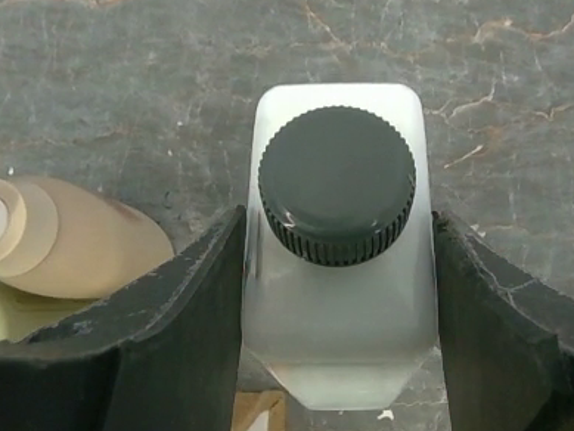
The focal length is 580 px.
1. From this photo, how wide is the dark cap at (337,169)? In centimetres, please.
3.4cm
